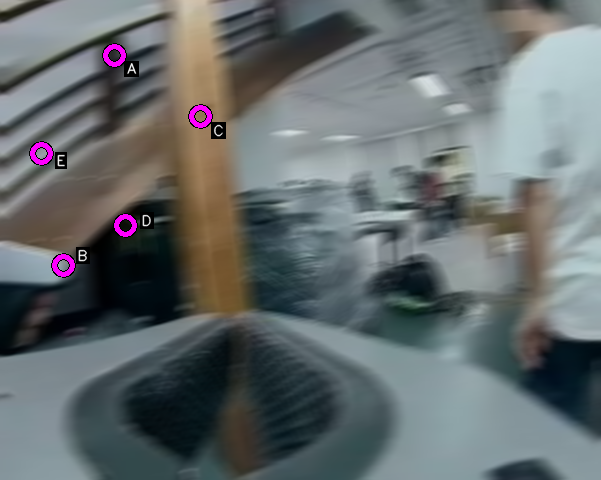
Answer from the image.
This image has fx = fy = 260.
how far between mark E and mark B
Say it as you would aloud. Two hundred nine centimetres
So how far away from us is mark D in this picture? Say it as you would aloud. One hundred one centimetres
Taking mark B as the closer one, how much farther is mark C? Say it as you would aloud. Fifty centimetres
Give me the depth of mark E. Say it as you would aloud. One hundred twenty-six centimetres
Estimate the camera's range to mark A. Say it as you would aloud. One hundred forty-eight centimetres
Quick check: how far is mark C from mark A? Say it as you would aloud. One hundred eighty-six centimetres
